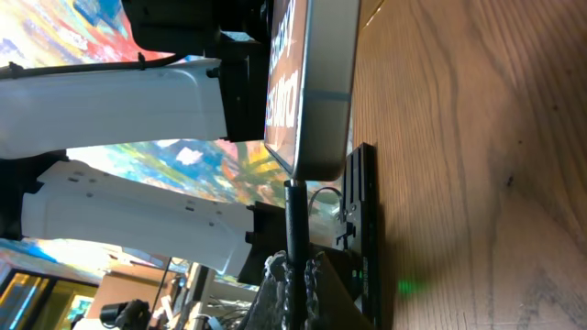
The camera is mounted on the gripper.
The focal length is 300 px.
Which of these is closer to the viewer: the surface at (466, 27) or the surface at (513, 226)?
surface at (513, 226)
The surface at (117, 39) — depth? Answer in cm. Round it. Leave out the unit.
82
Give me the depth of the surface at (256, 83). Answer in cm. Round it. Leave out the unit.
22
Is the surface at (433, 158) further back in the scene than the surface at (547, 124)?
Yes
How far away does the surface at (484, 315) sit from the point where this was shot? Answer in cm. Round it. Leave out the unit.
23
